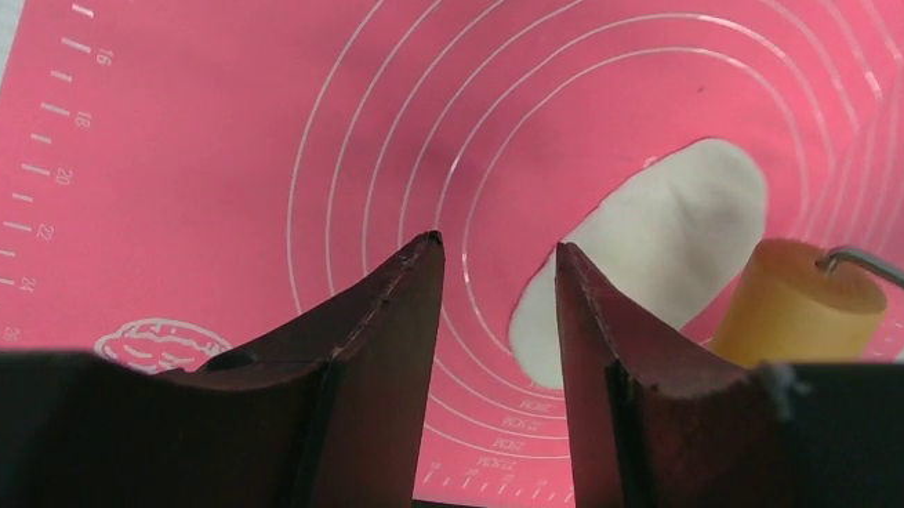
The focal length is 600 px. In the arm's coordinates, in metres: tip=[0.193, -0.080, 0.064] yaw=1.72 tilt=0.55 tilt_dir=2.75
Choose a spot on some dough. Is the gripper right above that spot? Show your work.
Dough: at (672, 231)
Spot straight below the gripper: (449, 163)
Gap right in the picture ≈ 0.088 m
Gap up in the picture ≈ -0.039 m
Picture right, in the arm's axes = (cos(yaw), sin(yaw)) = (cos(1.72), sin(1.72)) = (-0.149, 0.989)
Picture up, in the arm's axes = (-sin(yaw), cos(yaw)) = (-0.989, -0.149)
Move = gap right * picture right + gap up * picture up = 0.088 * (-0.149, 0.989) + (-0.039) * (-0.989, -0.149) = (0.025, 0.093) m
Goal = tip + move = (0.193, -0.080) + (0.025, 0.093) = (0.218, 0.013) m
Distance to move = sqrt(0.025^2 + 0.093^2) = 0.096 m
Lined up (within 0.02 m)? 0.096 >= 0.02, so no
